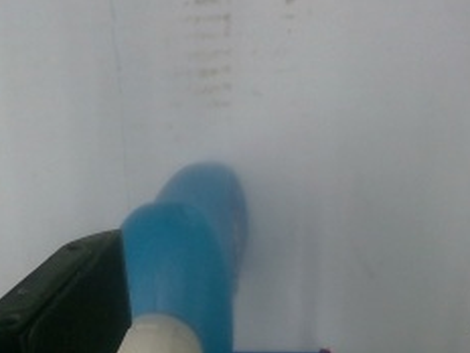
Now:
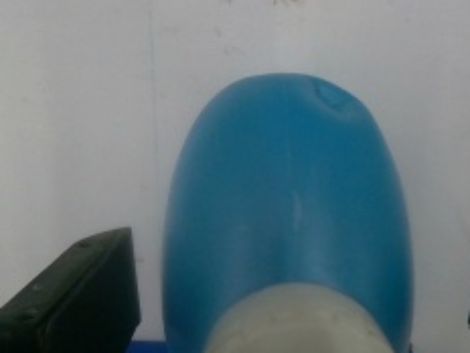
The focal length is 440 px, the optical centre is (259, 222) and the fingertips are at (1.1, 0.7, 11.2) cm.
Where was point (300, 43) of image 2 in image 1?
[228, 133]
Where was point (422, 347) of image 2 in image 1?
out of view
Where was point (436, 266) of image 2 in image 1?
[344, 291]
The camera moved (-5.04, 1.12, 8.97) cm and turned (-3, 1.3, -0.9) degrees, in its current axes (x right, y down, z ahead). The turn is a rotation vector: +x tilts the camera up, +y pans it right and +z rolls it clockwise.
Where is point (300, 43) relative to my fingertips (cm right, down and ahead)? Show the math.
Match in image 1: (228, 133)
Lens distortion: small
With the camera's turn undone = (228, 133) rotated by (3, -1.3, 0.9) degrees = (219, 108)
Disparity in x = 219 - 300 = -81 px
Pixels from centre = 219 - 259 = -40 px
Depth = (focal length * move right - pixels from centre * move ahead) / disparity = (440 * (-5.04) - (-40) * 8.97) / (-81) = (-2217.6 - (-358.8)) / (-81) = -1858.8 / (-81) = 22.9 cm
Right of the camera = (x - centre x) * depth / focal length = (300 - 259) * 22.9 / 440 = 2.1 cm
Down from the camera = (y - centre y) * depth / focal length = (43 - 222) * 22.9 / 440 = -9.3 cm
From the fingertips = (right, down, depth) - fingertips = (2.1, -9.3, 22.9) - (1.1, 0.7, 11.2) = (1.0, -10.0, 11.7) cm
Between the fingers? no
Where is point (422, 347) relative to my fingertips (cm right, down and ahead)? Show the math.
Match in image 1: out of view, so can't triangulate
Depth ~ 28.6 cm
Right of the camera = (x - centre x) * depth / focal length = (422 - 259) * 28.6 / 440 = 10.6 cm
Down from the camera = (y - centre y) * depth / focal length = (347 - 222) * 28.6 / 440 = 8.1 cm
From the fingertips = (right, down, depth) - fingertips = (10.6, 8.1, 28.6) - (1.1, 0.7, 11.2) = (9.5, 7.4, 17.4) cm
Between the fingers? no
